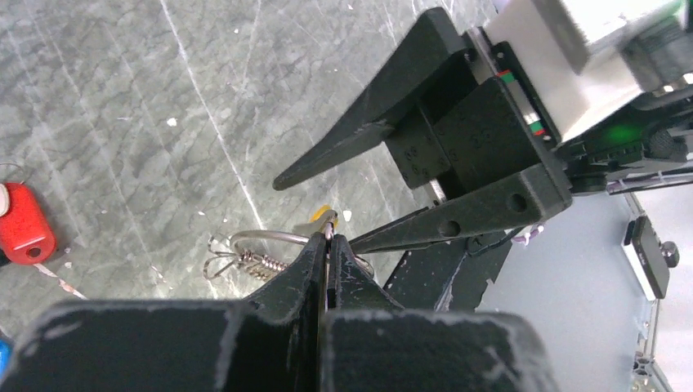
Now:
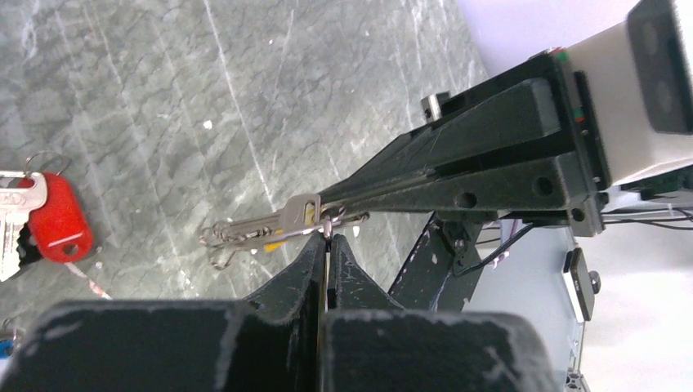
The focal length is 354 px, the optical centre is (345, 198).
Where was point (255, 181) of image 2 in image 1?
[227, 173]
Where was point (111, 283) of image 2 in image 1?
[81, 281]
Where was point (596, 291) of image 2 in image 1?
[672, 265]
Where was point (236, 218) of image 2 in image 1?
[208, 211]
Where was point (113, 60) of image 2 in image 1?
[68, 70]
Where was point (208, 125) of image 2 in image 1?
[172, 122]
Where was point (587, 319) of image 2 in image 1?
[660, 297]
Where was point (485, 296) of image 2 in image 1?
[516, 276]
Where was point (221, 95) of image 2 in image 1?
[184, 91]
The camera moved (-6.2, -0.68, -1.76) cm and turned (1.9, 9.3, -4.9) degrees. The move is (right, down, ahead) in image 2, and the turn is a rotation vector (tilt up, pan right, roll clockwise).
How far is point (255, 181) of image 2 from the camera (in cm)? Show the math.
Match in image 1: (227, 173)
Lens distortion: small
Corrected for the turn = (227, 173) rotated by (-1.9, -9.3, 4.9) degrees = (162, 170)
Disparity in x = 162 - 255 = -93 px
Pixels from centre = 162 - 345 = -183 px
Depth = (focal length * move right - pixels from centre * move ahead) / disparity = (354 * (-6.2) - (-183) * (-1.76)) / (-93) = (-2194.8 - 322.08) / (-93) = -2516.88 / (-93) = 27.1 cm
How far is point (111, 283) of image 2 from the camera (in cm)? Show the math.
Match in image 1: (81, 281)
Lens distortion: small
Corrected for the turn = (81, 281) rotated by (-1.9, -9.3, 4.9) degrees = (-33, 278)
Disparity in x = -33 - 111 = -144 px
Pixels from centre = -33 - 345 = -378 px
Depth = (focal length * move right - pixels from centre * move ahead) / disparity = (354 * (-6.2) - (-378) * (-1.76)) / (-144) = (-2194.8 - 665.28) / (-144) = -2860.08 / (-144) = 19.9 cm
